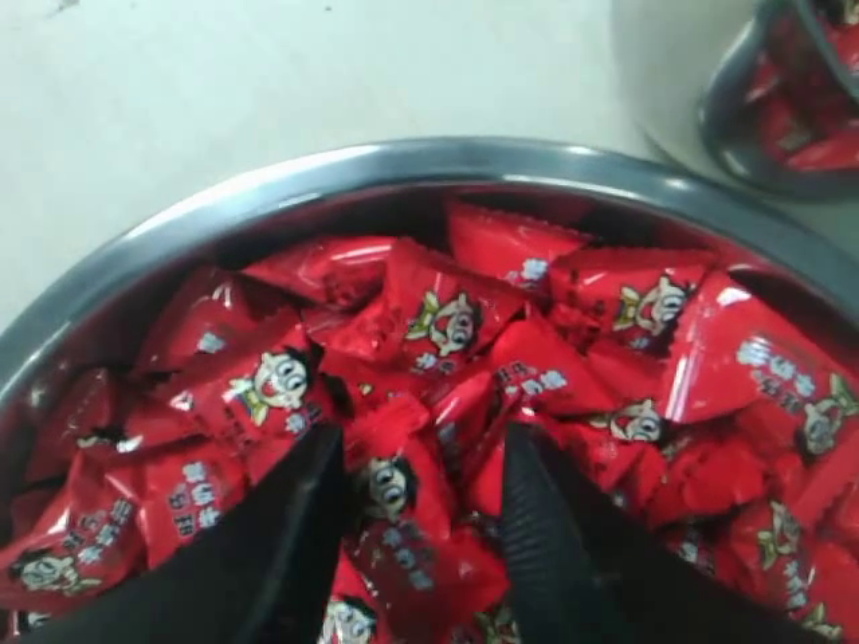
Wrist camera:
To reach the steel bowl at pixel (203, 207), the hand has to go left.
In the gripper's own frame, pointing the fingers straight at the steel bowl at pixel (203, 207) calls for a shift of 39 mm left and 45 mm up.
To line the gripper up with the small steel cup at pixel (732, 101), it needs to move 47 mm right.
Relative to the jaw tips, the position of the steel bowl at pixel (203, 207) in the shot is higher.
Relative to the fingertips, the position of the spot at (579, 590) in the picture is lower.
